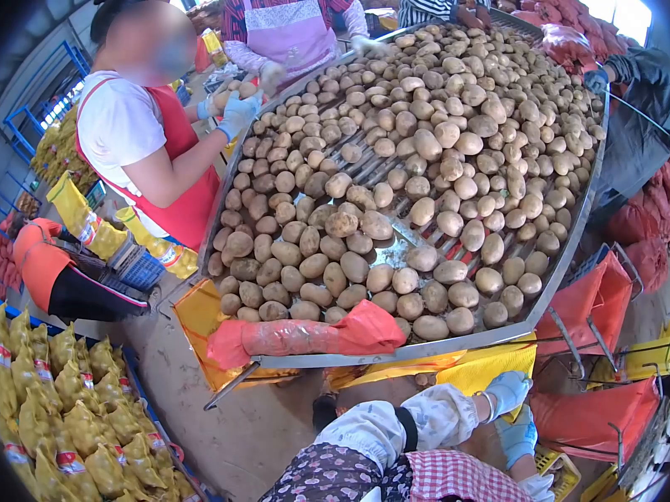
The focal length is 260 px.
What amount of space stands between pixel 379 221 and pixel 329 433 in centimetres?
39.7

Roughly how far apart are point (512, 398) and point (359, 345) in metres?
0.280

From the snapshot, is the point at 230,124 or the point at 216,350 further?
the point at 230,124

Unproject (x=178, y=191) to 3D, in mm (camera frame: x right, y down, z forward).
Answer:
(-338, -130, 470)

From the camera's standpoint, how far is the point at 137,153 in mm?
358

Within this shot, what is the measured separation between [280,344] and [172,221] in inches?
17.98

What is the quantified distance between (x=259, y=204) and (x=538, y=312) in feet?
2.188

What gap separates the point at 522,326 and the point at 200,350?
2.592ft

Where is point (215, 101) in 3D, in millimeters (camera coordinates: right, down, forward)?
(-358, -448, 615)

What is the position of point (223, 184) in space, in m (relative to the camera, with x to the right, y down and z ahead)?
(-0.315, -0.188, 0.661)

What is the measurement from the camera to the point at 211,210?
2.123 feet

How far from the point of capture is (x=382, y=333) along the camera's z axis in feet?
1.305

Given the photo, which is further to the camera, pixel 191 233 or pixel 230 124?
pixel 191 233

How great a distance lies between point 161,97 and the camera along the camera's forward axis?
40.6 cm

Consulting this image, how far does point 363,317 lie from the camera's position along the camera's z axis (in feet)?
1.344

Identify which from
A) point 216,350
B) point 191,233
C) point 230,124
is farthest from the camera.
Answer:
point 191,233

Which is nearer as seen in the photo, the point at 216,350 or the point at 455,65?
the point at 216,350

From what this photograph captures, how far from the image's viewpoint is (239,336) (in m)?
0.457

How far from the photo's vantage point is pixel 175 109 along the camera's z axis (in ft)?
1.517

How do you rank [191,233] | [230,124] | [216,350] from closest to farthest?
[216,350] → [230,124] → [191,233]

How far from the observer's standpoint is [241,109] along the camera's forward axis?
1.753 feet

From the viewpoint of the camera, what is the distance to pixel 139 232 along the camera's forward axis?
1.116 metres

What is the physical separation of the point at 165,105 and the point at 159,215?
0.293 m
